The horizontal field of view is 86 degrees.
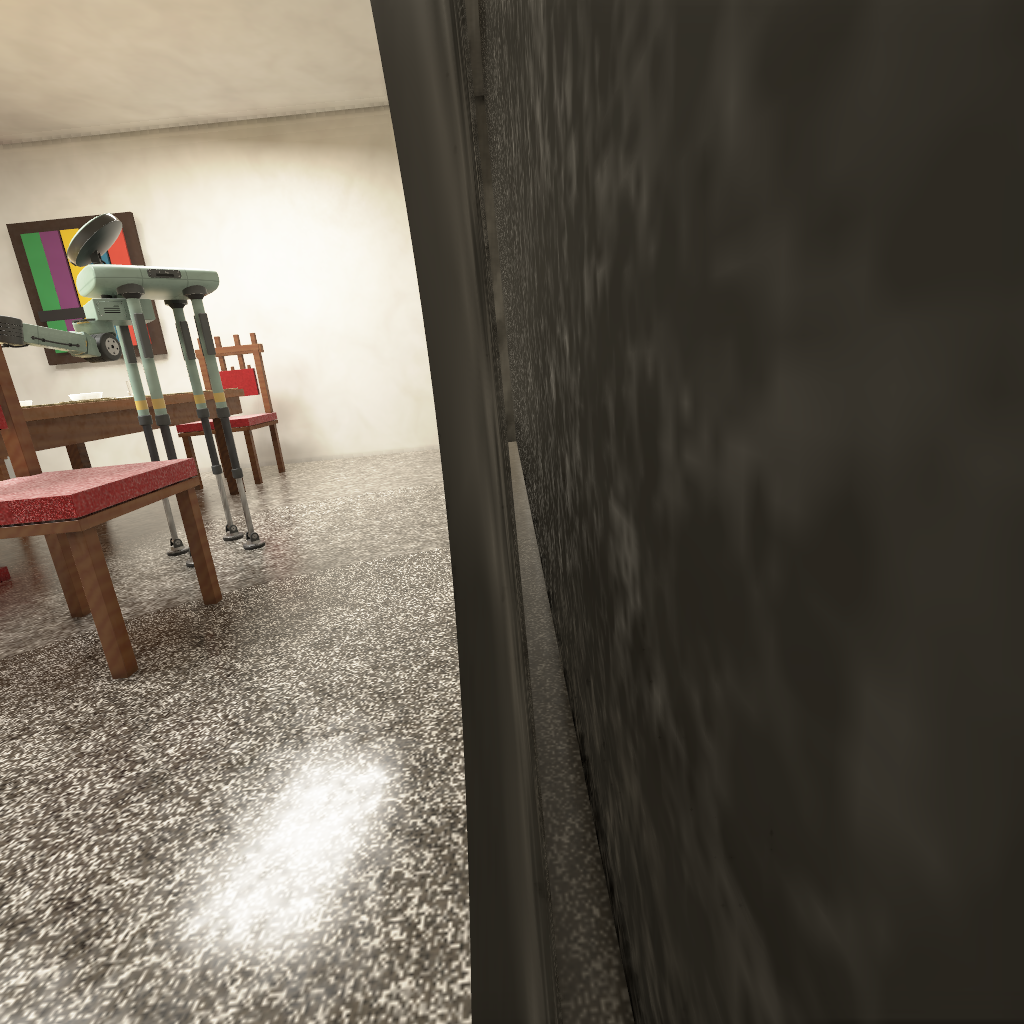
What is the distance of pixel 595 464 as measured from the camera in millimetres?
503

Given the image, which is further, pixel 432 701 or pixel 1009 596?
pixel 432 701

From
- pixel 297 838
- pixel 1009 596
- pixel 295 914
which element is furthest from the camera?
pixel 297 838

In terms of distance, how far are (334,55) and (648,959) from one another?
505.2cm

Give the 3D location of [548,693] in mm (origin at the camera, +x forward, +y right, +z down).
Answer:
(1240, 83, 411)

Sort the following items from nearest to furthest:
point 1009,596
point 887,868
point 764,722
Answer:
point 1009,596
point 887,868
point 764,722

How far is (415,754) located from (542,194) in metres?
1.00

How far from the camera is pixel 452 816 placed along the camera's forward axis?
3.034 feet

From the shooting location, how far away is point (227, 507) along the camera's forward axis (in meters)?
2.76

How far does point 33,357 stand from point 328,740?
5891 mm

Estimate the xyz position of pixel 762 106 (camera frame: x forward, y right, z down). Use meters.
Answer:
(0.149, 0.068, -0.110)

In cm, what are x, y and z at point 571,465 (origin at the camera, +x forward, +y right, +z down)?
(70.2, 7.6, -6.0)

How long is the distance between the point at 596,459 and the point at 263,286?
17.587 ft

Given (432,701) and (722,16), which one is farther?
(432,701)

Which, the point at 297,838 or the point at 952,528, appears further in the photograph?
the point at 297,838

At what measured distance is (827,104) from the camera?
4.77 inches

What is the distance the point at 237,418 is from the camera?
4.30 metres

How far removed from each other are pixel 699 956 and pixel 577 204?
53.2cm

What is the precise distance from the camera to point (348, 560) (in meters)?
2.29

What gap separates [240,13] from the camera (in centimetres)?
328.4

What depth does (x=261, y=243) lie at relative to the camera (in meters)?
4.82

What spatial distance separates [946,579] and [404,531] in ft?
8.55

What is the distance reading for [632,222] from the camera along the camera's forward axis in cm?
29.3
